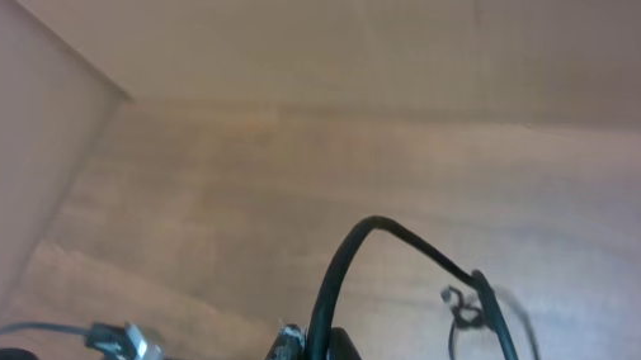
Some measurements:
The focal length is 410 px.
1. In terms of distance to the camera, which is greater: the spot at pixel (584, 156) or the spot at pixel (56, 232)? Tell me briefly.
Looks like the spot at pixel (56, 232).
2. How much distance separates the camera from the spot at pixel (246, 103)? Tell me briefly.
Somewhere near 832 millimeters.
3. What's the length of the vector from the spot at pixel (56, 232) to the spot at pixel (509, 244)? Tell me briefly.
Approximately 907 millimeters.
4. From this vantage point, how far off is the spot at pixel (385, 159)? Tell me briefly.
Maybe 641 millimeters.
